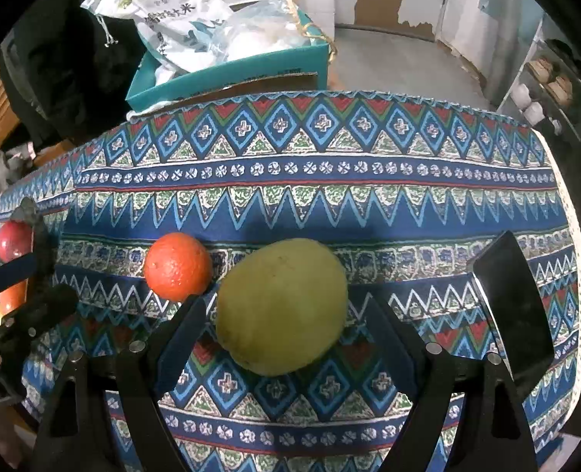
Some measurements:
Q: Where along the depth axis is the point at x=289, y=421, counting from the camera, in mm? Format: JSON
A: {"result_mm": 125}
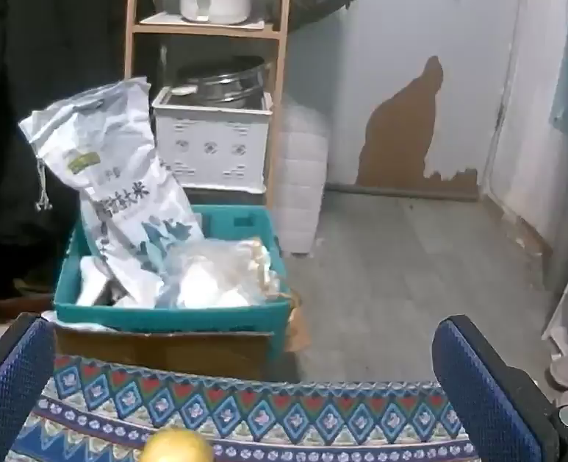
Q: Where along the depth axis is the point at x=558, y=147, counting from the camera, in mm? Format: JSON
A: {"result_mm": 1433}
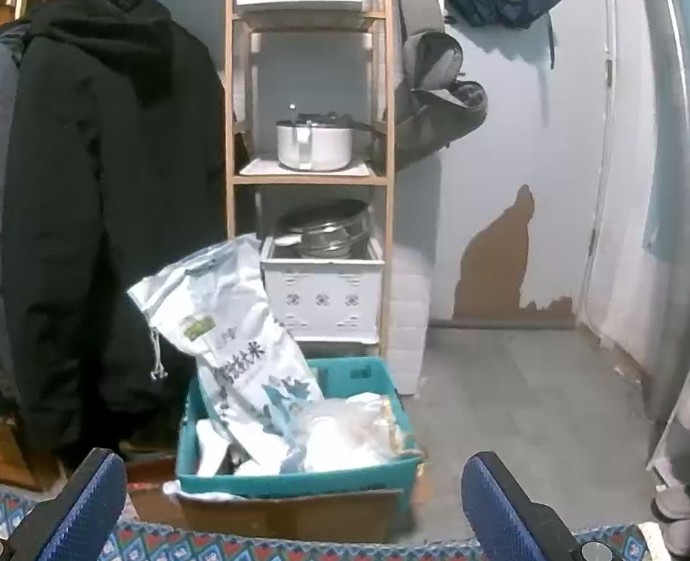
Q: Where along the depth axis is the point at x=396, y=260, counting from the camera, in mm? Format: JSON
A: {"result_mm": 1185}
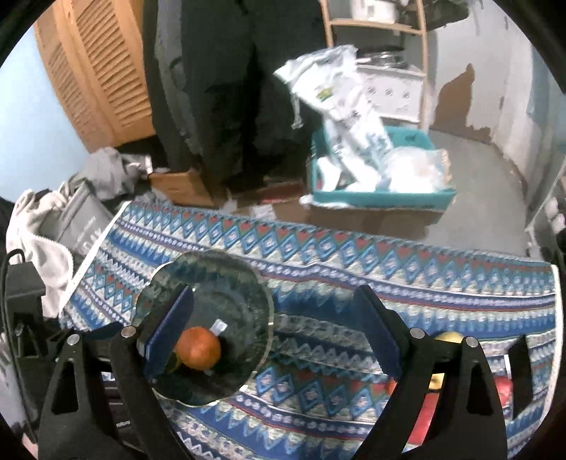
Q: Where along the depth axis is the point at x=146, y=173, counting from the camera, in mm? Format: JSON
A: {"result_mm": 877}
